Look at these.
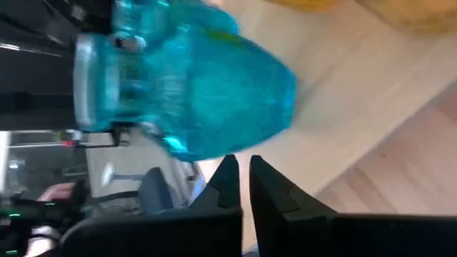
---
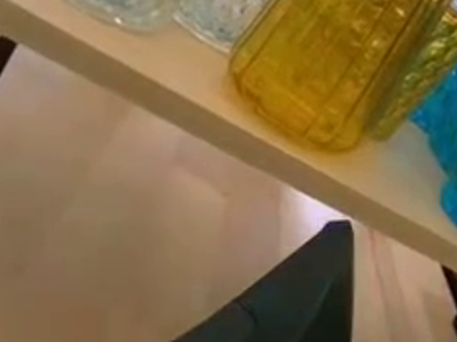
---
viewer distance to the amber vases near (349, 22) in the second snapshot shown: 23.9 cm.
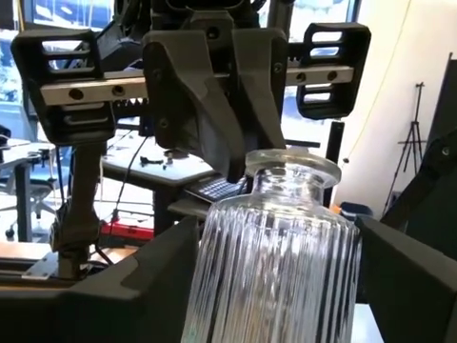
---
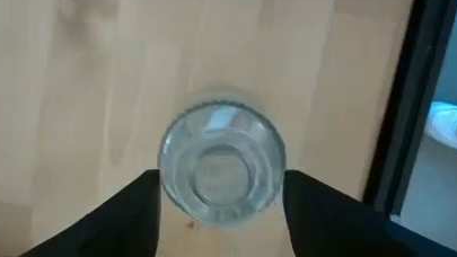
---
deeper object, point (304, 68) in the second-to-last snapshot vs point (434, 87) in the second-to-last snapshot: Point (434, 87) in the second-to-last snapshot.
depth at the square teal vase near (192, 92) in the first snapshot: 10.9 cm.
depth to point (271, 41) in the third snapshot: 15.4 cm.
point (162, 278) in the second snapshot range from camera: 39.0 cm.
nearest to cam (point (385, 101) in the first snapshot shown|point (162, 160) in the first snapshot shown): Point (385, 101) in the first snapshot shown.
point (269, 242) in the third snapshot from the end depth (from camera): 48.0 cm.
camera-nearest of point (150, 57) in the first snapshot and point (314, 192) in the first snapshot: Point (150, 57) in the first snapshot.
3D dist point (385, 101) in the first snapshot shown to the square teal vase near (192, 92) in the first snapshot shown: 9.9 cm.
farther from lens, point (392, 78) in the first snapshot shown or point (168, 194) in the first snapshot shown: Point (168, 194) in the first snapshot shown.
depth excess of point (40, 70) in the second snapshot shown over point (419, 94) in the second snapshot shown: 22.1 cm.
